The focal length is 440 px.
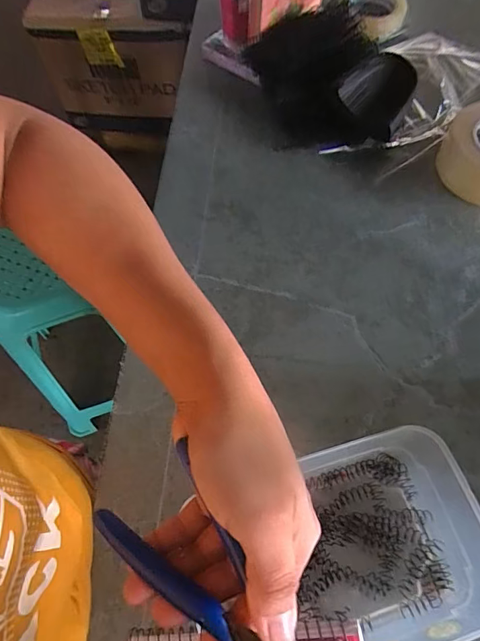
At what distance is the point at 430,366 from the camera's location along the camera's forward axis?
18.51 inches

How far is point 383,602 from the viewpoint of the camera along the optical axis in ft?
1.173

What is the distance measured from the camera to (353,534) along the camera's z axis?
37.7 cm

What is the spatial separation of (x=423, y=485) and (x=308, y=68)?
0.626 m

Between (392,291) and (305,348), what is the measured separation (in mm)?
131

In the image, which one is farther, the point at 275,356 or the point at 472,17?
the point at 472,17

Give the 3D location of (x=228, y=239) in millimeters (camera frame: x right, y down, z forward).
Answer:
(-15, -100, 571)

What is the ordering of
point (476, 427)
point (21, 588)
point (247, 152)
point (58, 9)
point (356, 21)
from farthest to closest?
point (58, 9)
point (356, 21)
point (247, 152)
point (476, 427)
point (21, 588)

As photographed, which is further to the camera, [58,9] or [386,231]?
[58,9]

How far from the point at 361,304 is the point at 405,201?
0.187 metres

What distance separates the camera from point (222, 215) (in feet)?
1.897

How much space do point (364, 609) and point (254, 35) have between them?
28.75 inches

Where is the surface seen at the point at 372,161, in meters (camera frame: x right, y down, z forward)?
(0.183, -0.215, 0.627)

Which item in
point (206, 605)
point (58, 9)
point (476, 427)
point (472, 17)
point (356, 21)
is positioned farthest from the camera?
point (58, 9)

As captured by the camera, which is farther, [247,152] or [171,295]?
[247,152]

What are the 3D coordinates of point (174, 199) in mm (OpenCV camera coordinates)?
(-93, -167, 637)

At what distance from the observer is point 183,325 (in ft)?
0.699

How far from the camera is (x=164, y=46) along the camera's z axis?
1559mm

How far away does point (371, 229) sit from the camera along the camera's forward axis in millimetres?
567

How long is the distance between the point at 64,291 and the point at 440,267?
66.2 cm

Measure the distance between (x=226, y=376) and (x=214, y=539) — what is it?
0.092 m

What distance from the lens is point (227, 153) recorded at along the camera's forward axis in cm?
63.3

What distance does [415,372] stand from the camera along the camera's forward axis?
1.526ft
